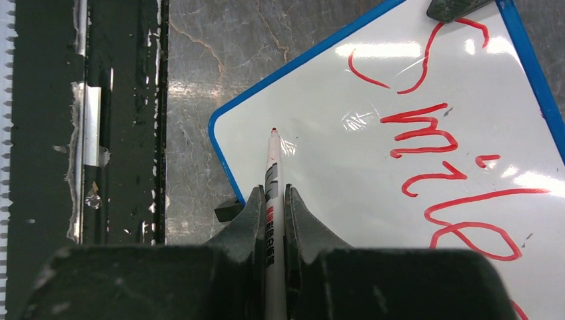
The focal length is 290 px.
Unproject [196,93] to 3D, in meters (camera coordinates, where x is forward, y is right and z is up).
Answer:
(0.268, -0.079, 0.063)

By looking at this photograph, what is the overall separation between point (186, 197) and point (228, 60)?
13.4cm

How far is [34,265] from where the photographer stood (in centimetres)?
23.7

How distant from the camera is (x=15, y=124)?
237mm

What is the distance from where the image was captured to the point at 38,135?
0.240 meters

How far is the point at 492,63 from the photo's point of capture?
0.479 ft

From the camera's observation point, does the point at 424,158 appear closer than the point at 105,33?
Yes

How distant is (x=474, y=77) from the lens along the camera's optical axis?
0.495 ft

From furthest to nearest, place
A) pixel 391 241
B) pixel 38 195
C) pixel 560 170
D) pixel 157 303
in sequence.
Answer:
pixel 38 195 > pixel 391 241 > pixel 560 170 > pixel 157 303

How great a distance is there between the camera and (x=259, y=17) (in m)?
0.280

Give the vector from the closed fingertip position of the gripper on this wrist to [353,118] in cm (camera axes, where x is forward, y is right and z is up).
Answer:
(3.7, 4.8, 4.4)

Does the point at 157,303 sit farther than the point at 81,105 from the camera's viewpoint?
No

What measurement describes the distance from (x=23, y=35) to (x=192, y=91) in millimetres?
143

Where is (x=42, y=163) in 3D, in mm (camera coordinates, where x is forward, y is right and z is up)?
(240, -200, -2)

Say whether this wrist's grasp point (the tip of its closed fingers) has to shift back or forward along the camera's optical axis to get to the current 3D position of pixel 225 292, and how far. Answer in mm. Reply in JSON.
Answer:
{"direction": "back", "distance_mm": 113}

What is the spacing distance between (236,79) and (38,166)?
0.183m

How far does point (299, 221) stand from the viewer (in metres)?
0.094

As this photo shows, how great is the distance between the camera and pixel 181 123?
0.867ft

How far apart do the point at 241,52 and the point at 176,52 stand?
6.0 centimetres

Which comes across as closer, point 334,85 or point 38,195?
point 334,85

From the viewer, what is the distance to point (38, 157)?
0.240 m

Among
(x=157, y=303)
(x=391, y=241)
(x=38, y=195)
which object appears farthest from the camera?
(x=38, y=195)

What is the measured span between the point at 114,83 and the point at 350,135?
211 mm

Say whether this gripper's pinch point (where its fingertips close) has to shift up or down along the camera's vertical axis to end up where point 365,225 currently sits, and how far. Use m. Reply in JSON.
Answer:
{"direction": "down", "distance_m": 0.028}

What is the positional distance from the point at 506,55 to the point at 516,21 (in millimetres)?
15

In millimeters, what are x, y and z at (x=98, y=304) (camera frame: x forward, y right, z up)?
(31, -20, -15)

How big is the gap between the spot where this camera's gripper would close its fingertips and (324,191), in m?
0.068
